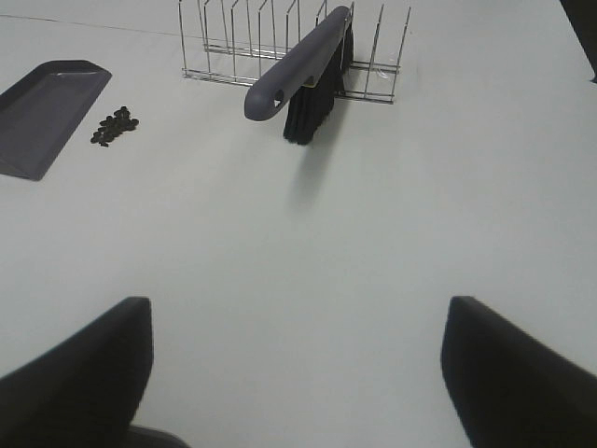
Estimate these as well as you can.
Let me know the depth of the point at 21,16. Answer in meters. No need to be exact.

0.78 m

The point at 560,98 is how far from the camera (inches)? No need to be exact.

25 in

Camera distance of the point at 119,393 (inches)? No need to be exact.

4 in

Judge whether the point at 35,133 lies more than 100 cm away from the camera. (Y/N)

N

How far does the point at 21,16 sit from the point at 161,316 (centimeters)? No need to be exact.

65 cm

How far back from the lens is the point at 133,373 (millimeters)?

104 mm

